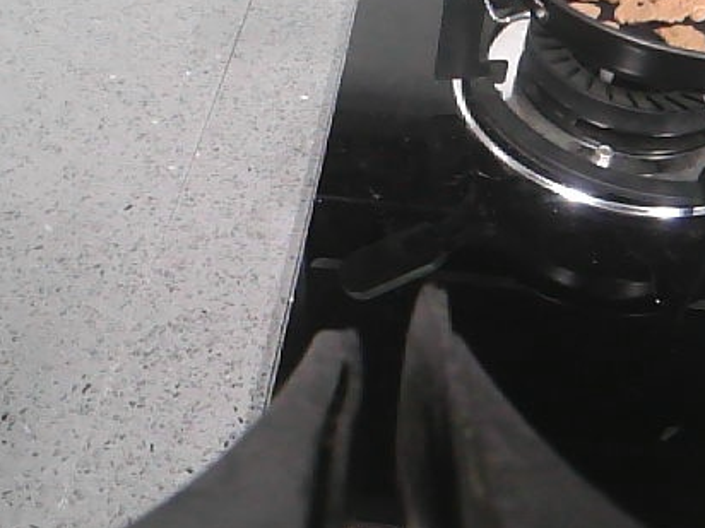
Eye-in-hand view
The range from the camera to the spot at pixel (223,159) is 397 millimeters.
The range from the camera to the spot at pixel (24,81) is 428 millimeters.
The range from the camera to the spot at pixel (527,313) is 340 millimeters.
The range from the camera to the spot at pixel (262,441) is 92 millimeters.
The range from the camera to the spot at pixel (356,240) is 363 millimeters.
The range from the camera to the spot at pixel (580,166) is 373 millimeters.
